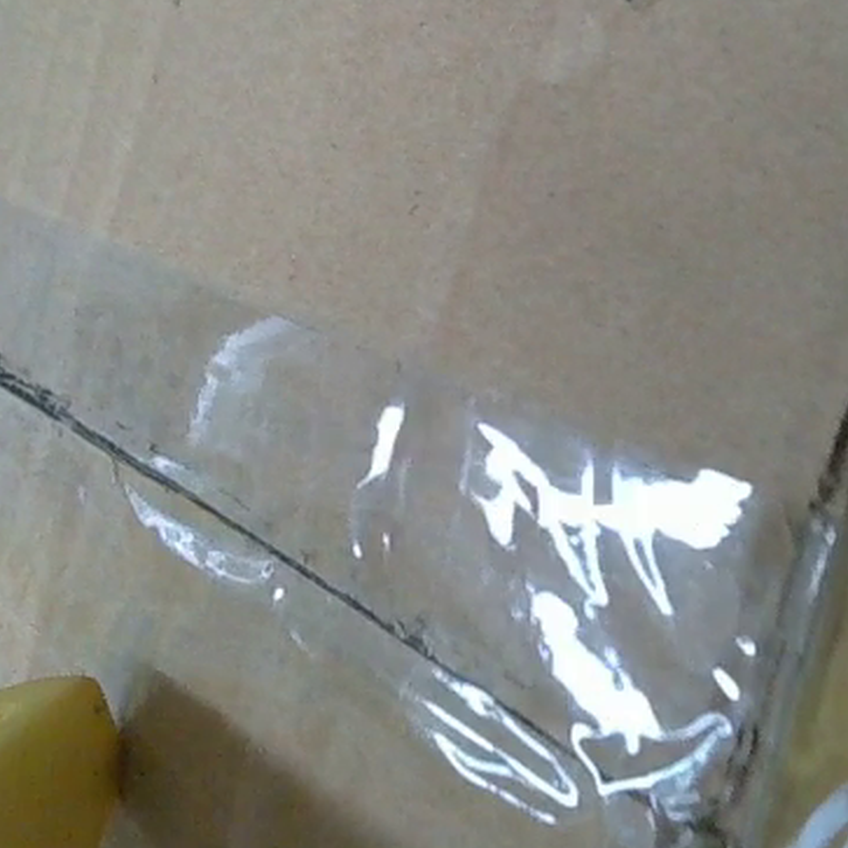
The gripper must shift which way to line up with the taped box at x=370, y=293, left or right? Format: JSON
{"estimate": "left"}

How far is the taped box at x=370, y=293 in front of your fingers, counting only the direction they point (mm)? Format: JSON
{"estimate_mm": 11}

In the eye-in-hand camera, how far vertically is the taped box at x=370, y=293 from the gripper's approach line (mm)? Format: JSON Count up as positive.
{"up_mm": 42}

